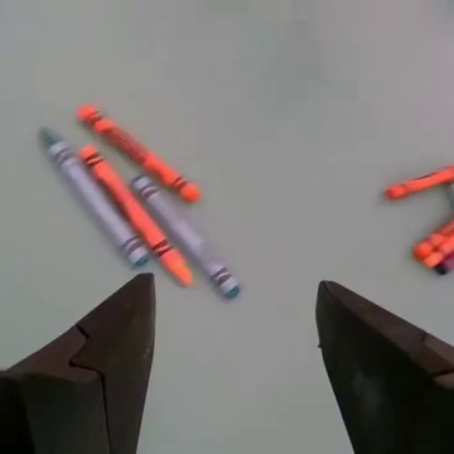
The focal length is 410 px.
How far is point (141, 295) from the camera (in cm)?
8.9
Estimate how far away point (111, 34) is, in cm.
25.7
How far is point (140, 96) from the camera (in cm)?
24.7
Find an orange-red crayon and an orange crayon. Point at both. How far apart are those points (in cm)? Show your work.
Orange-red crayon: pixel (102, 172), depth: about 21.3 cm
Orange crayon: pixel (450, 174), depth: about 29.1 cm
Offset in the image plane: about 23.1 cm
Depth offset = 29.1 - 21.3 = 7.8 cm
Straight-line distance = sqrt(offset in the image plane^2 + depth offset^2) = sqrt(23.1^2 + 7.8^2) = 24.4 cm
